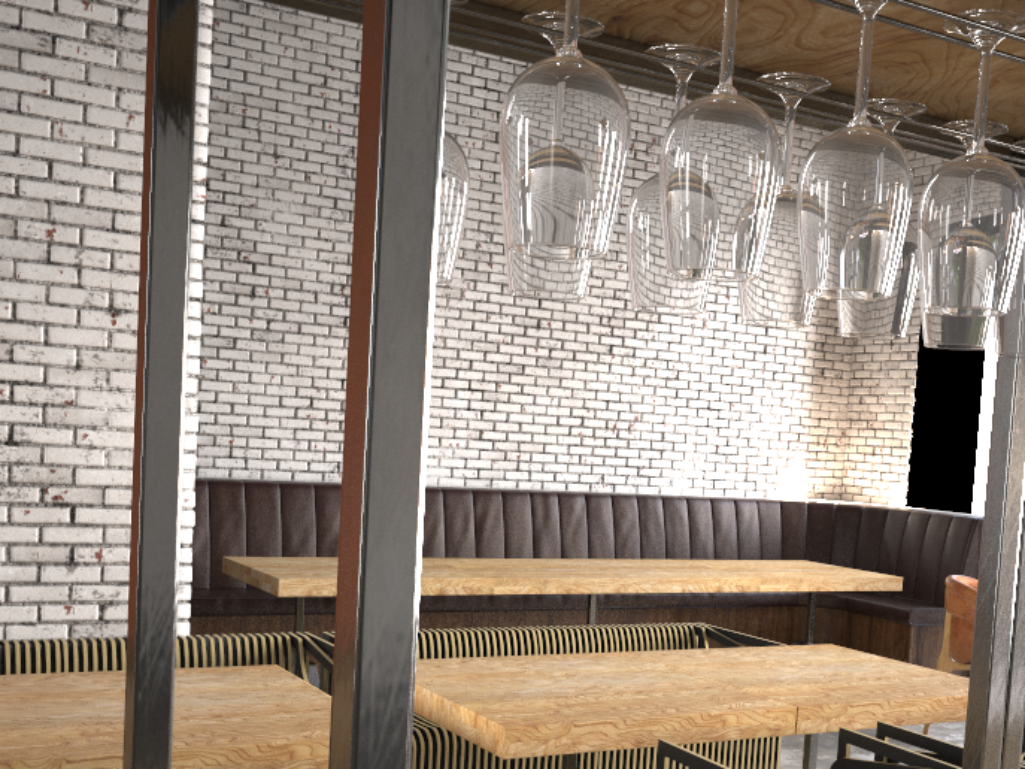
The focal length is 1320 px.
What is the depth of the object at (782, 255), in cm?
148.6
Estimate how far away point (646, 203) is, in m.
1.36
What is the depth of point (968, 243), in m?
1.59
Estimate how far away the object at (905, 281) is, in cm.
156.4
